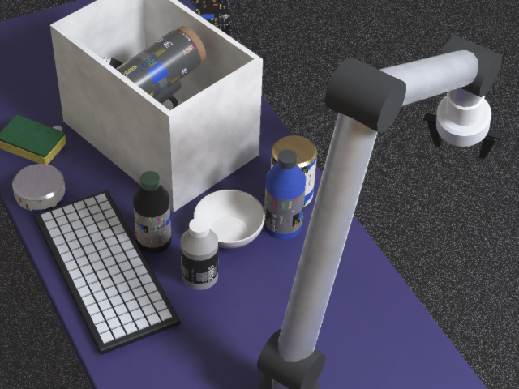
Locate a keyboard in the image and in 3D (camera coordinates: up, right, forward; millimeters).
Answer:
[105,271], at (-122, -242, 1713)

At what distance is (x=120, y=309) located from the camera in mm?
1664

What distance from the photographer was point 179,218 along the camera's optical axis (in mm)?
1816

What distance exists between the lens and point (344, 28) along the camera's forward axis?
3.628 metres

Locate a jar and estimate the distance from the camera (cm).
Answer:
[165, 61], 176.8 cm

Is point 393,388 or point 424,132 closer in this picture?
point 393,388

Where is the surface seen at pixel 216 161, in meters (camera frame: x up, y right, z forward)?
(0.055, -0.073, 1.832)

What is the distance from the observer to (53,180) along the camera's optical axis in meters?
1.819

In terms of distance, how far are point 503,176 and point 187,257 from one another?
5.697 ft

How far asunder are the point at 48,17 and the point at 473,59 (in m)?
0.981

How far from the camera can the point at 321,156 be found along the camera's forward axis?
321.8 centimetres

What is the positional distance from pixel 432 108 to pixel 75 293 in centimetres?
192.5

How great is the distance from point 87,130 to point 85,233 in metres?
0.230

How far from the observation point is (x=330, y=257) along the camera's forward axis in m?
1.382

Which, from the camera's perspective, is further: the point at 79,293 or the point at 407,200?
the point at 407,200

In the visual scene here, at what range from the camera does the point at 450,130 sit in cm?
166.0

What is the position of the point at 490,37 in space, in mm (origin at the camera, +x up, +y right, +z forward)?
(522, 767, 3619)

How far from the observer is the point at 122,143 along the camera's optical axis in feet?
6.012

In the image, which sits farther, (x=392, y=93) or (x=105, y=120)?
(x=105, y=120)
